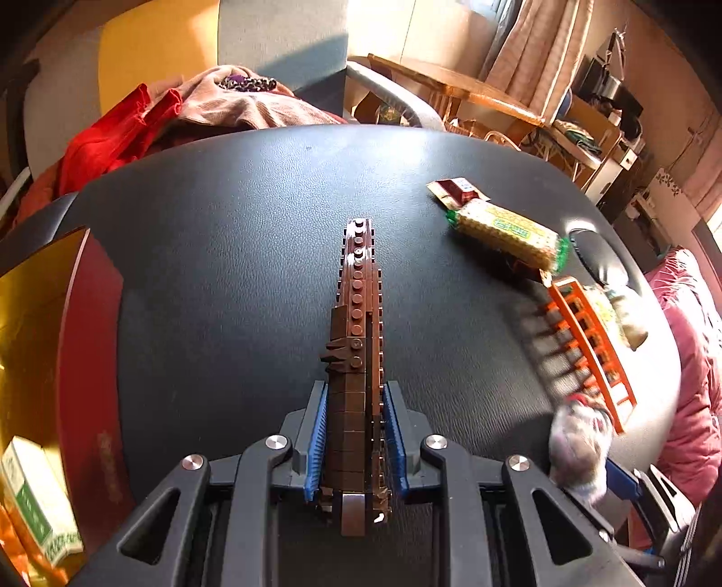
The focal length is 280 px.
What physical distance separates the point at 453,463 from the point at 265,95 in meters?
0.535

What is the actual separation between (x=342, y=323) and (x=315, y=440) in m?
0.056

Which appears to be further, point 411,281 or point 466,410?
point 411,281

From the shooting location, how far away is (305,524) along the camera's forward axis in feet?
0.344

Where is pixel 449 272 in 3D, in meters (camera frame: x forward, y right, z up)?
(0.197, 0.070, 0.032)

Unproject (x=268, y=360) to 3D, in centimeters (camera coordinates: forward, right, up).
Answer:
(14.5, -4.7, -2.4)

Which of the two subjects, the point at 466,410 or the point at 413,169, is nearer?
the point at 466,410

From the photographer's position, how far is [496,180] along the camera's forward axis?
0.298 m

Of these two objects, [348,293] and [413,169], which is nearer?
[348,293]

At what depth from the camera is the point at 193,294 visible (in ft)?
0.512

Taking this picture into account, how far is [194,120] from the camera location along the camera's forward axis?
312mm

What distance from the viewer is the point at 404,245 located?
20.3 cm

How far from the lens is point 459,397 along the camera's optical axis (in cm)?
15.0

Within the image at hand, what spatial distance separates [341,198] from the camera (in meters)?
0.220

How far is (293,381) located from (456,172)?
0.291 meters

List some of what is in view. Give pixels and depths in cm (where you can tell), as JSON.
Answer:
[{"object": "white-green packet", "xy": [38, 496]}, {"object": "small brown wrapper", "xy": [456, 190], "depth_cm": 23.2}, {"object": "black table", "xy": [225, 252], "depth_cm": 17.5}]

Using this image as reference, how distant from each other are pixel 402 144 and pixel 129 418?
0.379 meters

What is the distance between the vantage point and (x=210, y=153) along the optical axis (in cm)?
24.0
